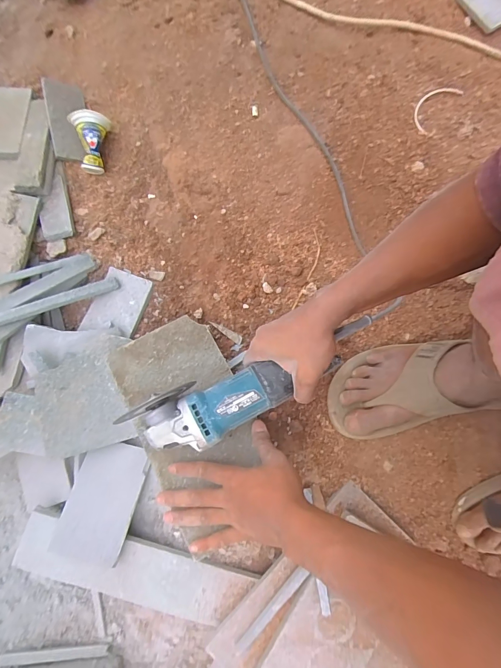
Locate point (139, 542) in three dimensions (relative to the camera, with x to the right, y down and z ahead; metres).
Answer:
(-0.157, 0.296, 0.476)

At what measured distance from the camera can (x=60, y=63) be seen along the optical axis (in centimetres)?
67.5

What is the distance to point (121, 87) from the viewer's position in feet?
2.09

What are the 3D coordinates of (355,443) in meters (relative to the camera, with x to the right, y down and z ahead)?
(0.155, 0.163, 0.498)

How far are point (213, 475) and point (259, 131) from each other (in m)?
0.55

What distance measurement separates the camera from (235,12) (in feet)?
2.03

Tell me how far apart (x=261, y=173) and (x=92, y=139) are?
30.5cm

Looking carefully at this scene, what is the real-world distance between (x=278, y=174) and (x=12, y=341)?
1.675ft

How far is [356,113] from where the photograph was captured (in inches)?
22.26

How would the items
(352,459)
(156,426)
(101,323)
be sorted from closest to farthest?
(156,426), (352,459), (101,323)

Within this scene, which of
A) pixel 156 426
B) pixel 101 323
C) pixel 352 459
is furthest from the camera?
pixel 101 323

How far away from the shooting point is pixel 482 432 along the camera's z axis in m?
0.47

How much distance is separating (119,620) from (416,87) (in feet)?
3.13

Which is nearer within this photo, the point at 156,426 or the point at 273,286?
the point at 156,426

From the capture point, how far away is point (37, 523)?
0.46 m

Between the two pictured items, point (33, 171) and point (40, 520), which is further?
point (33, 171)

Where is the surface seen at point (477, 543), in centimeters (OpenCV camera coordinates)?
(35.0, 32.3, 51.7)

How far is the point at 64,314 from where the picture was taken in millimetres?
590

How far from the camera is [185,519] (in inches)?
16.11

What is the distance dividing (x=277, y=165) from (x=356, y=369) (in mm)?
360

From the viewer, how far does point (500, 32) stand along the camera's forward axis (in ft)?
1.81

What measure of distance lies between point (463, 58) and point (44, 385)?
0.85m
